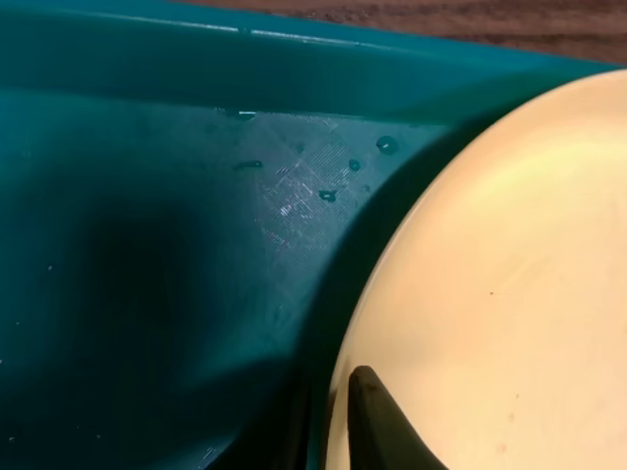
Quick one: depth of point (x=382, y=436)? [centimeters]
approximately 6.2 cm

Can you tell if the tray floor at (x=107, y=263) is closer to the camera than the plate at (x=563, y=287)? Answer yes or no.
yes

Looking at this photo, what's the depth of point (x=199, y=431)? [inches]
approximately 3.9 in

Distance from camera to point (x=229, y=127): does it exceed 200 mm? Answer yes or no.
no

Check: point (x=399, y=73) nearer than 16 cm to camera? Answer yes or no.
yes

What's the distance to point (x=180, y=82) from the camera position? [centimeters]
approximately 9.4 cm

